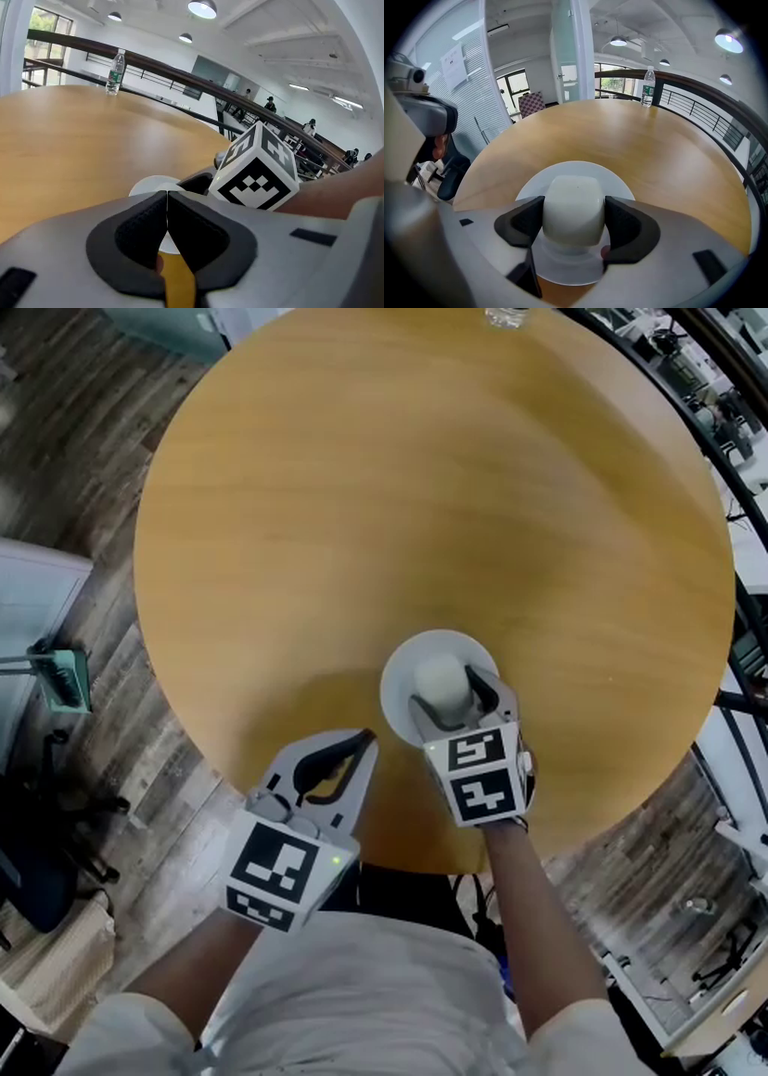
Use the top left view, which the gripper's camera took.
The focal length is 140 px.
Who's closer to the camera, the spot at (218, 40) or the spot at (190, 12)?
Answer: The spot at (190, 12)
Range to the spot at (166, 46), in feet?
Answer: 14.8 feet
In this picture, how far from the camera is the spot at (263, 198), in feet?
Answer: 0.5 feet
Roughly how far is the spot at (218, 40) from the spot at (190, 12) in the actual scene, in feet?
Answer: 5.3 feet
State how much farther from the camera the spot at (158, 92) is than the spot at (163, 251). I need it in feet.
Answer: 15.2 feet
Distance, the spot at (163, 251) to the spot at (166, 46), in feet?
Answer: 20.5 feet
